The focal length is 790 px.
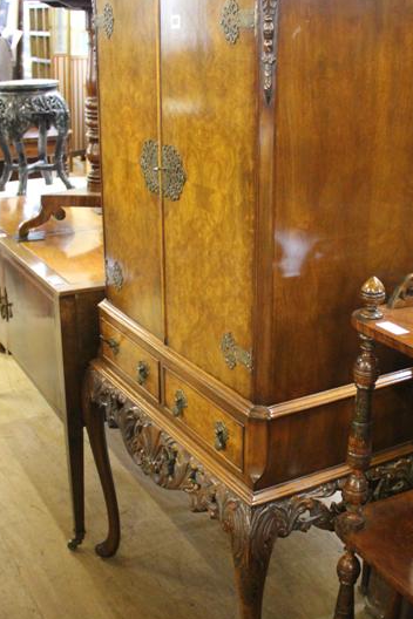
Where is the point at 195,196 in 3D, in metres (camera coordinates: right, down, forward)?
(-0.02, -0.23, 1.64)

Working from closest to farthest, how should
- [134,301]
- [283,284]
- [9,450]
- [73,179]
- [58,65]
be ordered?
[283,284]
[134,301]
[9,450]
[73,179]
[58,65]

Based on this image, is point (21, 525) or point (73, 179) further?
point (73, 179)

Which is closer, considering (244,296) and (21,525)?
(244,296)

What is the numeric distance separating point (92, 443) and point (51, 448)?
0.86 meters

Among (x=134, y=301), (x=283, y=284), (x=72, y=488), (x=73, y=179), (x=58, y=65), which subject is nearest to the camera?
(x=283, y=284)

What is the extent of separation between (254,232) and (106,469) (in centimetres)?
116

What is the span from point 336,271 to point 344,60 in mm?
391

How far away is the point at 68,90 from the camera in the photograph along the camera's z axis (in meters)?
6.23

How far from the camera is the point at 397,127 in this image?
1.54m

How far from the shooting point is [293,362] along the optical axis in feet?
5.12

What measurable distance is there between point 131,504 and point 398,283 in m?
1.48

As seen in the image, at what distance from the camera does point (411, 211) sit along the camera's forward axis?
162 centimetres

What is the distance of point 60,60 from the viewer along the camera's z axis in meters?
6.39

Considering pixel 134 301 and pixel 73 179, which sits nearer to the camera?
pixel 134 301

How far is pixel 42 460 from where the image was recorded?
305cm

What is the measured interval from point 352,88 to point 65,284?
1075 mm

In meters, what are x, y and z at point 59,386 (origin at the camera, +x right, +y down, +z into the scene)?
(-0.44, 0.23, 2.35)

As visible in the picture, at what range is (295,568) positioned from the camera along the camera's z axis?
2393 mm

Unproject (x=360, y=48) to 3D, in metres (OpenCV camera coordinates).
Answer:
(0.28, -0.47, 1.44)

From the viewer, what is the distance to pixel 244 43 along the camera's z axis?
140 cm

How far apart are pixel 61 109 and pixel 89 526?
1.65 meters

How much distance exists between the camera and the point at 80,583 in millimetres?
2342
